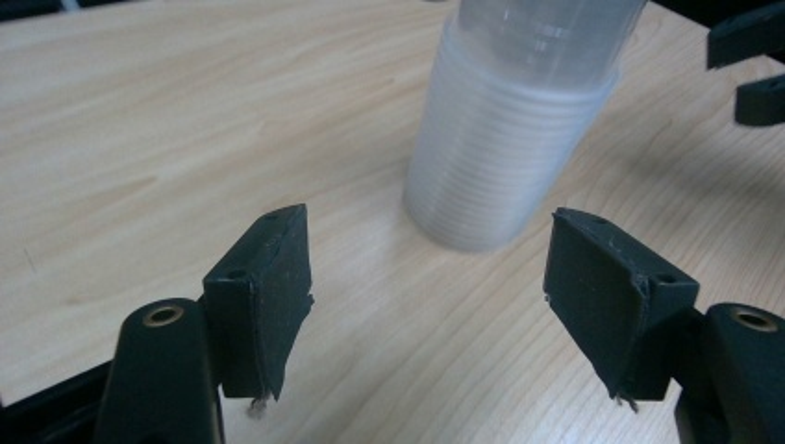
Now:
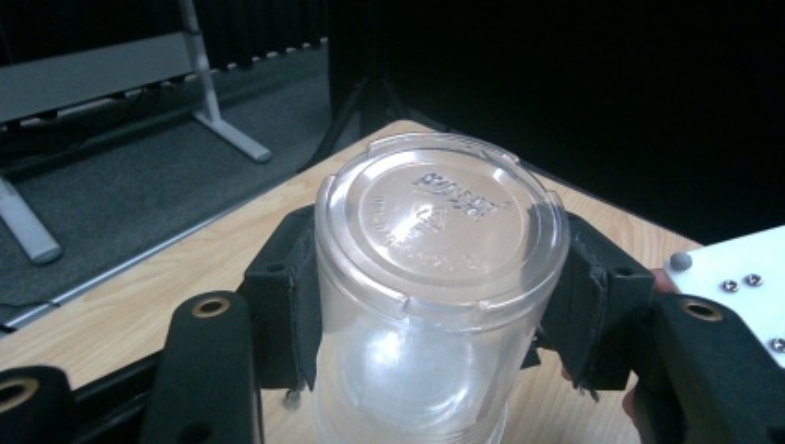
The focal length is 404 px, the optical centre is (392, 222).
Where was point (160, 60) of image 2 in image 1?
out of view
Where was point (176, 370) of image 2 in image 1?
on the gripper
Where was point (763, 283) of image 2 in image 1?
out of view
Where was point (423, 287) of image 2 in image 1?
moved
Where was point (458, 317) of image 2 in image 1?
moved
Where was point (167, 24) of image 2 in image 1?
out of view
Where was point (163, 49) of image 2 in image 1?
out of view
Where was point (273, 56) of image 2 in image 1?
out of view
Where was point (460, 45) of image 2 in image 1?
out of view
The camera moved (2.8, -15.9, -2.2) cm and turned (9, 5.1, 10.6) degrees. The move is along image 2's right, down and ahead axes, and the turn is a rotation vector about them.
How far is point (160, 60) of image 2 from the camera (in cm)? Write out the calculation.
In image 1: out of view, so can't triangulate
Estimated depth ≈ 147.2 cm
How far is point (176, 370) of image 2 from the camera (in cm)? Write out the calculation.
In image 1: it moves with the camera, so can't triangulate
Estimated depth ≈ 5.5 cm
